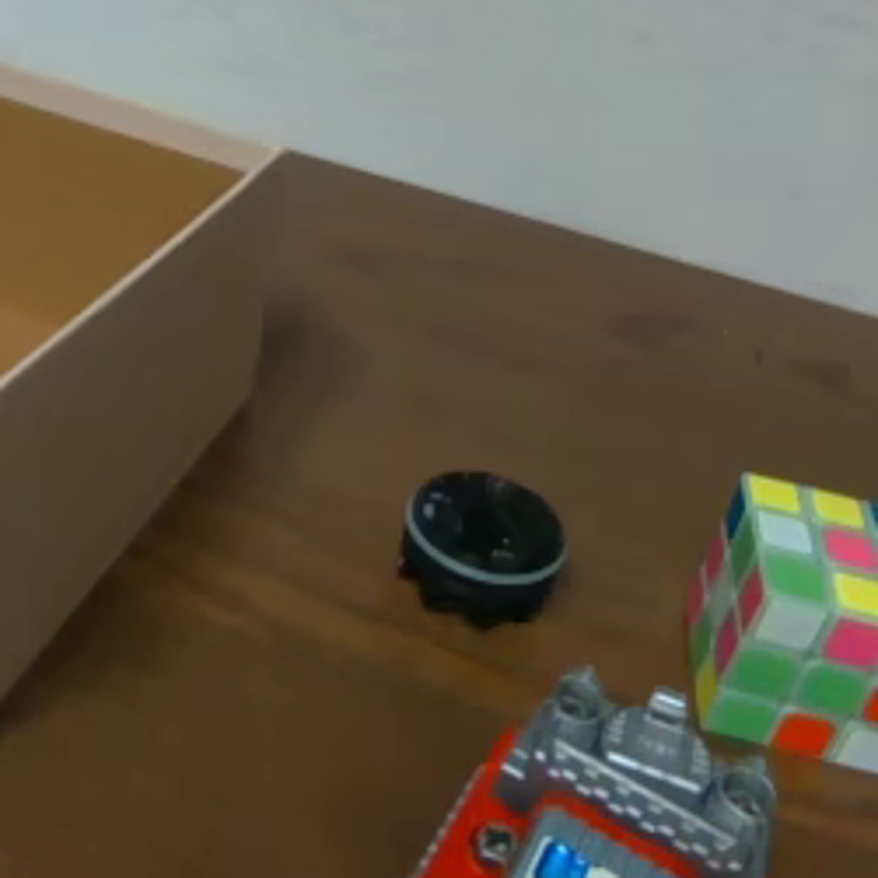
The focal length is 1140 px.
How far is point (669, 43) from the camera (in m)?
0.558
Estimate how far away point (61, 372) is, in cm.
26.7
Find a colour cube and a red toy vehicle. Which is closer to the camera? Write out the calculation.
Colour cube: pixel (820, 610), depth ≈ 30.0 cm
Red toy vehicle: pixel (596, 858), depth ≈ 21.0 cm
Compare the depths: 21.0 < 30.0
Closer: red toy vehicle
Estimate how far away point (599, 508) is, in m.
0.413
